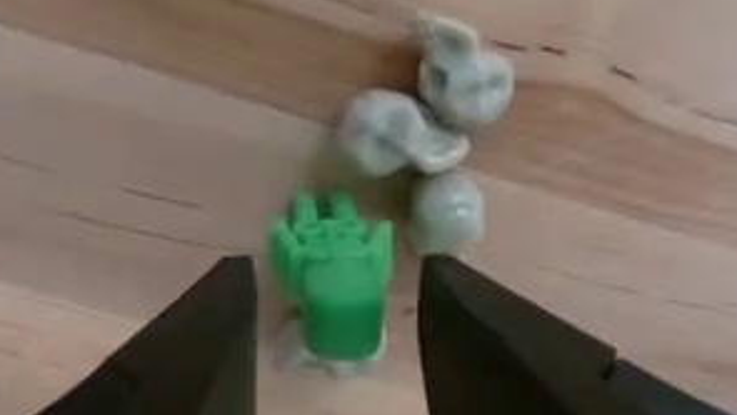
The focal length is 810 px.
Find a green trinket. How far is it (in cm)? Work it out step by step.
Pixel: (328, 256)
Endpoints: (272, 271), (391, 283)
Size in pixels = √((391 − 272)² + (283 − 271)²) = 120 px
Real size ≈ 1.8 cm
Distance = focal length × real size ÷ size in pixels = 810 × 1.8 ÷ 120 = 12.2 cm
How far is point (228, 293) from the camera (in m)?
0.092
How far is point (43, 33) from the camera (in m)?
0.125
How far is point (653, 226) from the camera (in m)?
0.139
